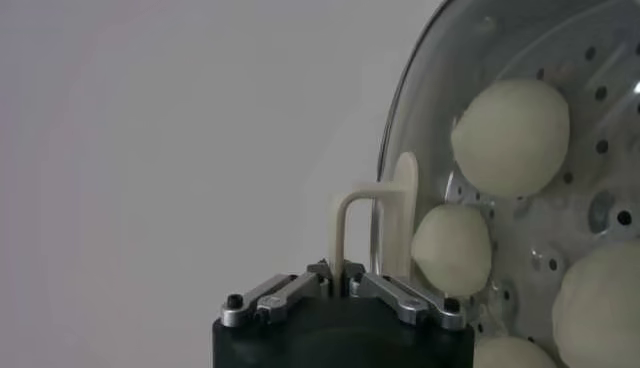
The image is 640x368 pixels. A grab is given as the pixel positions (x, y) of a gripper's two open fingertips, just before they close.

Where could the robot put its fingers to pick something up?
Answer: [[484, 201], [537, 70]]

